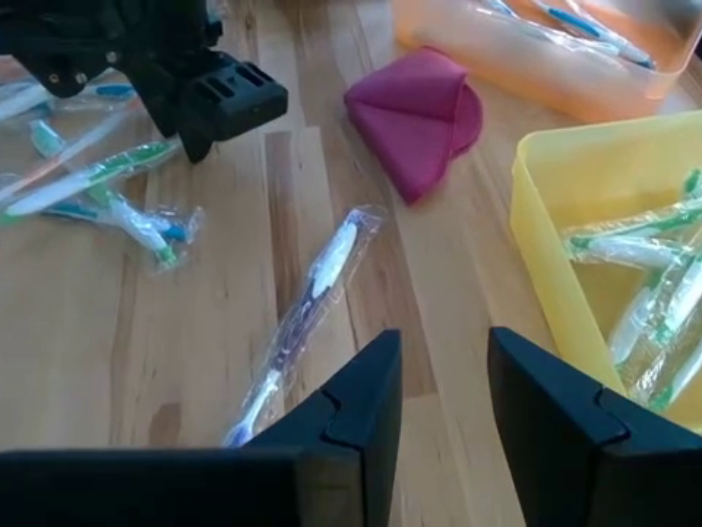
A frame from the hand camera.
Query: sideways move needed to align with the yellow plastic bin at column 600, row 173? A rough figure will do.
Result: Right: 12 cm.
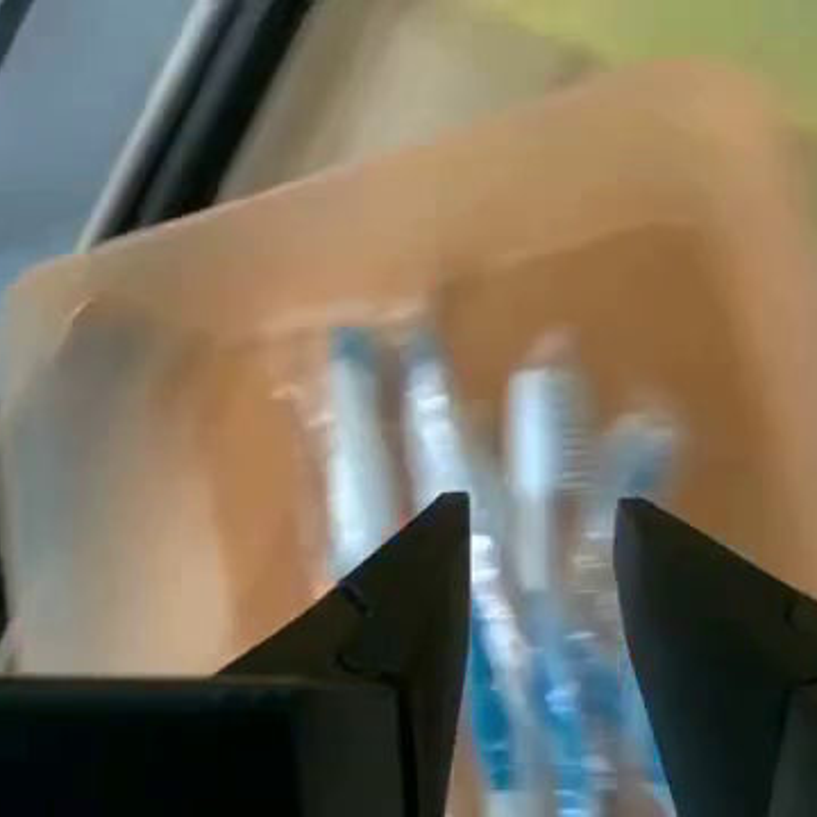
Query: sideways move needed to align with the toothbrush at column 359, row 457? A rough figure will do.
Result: Left: 4 cm.
